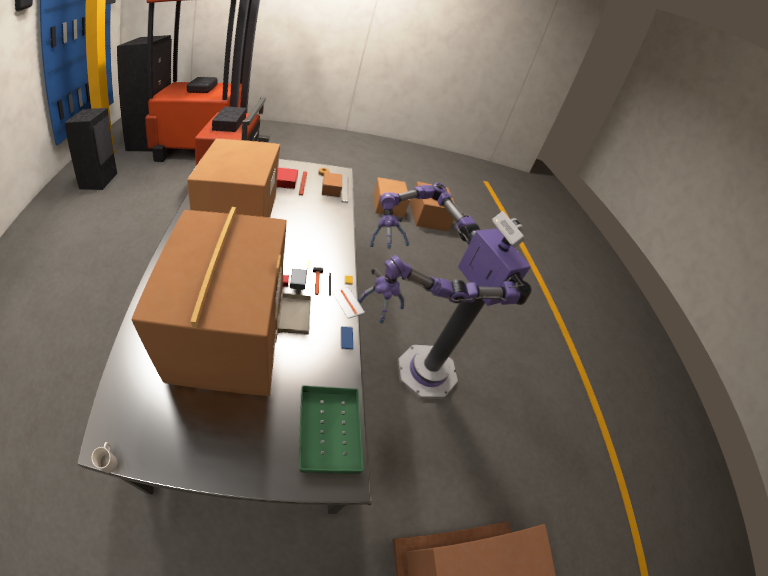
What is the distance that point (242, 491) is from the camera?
1257mm

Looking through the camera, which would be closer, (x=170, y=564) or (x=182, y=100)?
(x=170, y=564)

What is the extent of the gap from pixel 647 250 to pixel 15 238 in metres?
10.586

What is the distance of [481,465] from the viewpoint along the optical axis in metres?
2.447

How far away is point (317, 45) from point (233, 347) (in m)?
5.596

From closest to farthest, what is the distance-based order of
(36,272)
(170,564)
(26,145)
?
(170,564)
(36,272)
(26,145)

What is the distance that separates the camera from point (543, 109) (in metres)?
5.942

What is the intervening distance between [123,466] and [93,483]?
105.7 cm

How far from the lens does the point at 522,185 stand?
6.394 m

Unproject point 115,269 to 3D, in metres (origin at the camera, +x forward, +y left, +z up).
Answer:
(2.791, 2.641, 0.182)

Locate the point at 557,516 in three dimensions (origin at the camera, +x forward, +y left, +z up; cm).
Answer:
(221.4, -140.4, -184.9)

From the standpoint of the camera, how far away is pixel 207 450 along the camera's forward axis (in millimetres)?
1332

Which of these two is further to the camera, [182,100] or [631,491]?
[182,100]

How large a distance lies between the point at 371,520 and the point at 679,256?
275.35 inches

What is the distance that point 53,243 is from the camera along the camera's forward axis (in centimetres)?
273.2

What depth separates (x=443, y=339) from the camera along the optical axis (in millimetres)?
2535

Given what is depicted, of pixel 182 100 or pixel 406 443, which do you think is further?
pixel 182 100

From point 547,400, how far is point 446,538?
171.8cm

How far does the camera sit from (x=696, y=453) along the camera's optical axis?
9.379ft

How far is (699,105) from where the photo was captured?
4.369 m

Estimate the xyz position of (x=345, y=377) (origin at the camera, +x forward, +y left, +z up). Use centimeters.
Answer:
(178.7, 19.9, -46.3)

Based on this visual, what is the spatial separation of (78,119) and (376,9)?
15.251 ft

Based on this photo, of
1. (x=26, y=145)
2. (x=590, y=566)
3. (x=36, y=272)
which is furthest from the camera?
(x=26, y=145)
